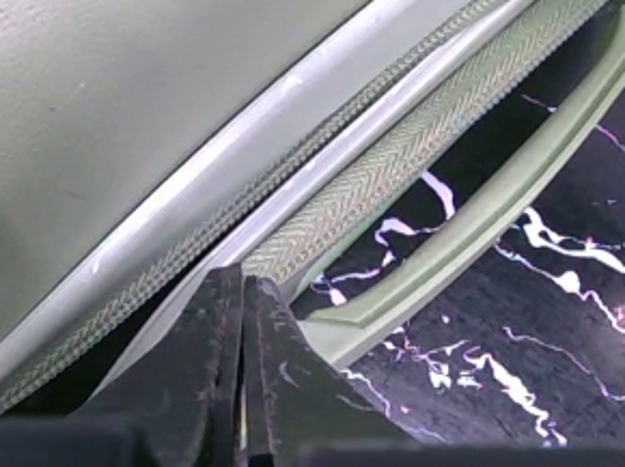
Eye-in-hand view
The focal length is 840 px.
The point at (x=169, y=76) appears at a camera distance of 114 mm.
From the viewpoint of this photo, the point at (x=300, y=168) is 139 mm away.
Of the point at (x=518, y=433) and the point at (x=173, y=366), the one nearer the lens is the point at (x=173, y=366).
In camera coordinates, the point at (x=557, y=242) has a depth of 283 mm.
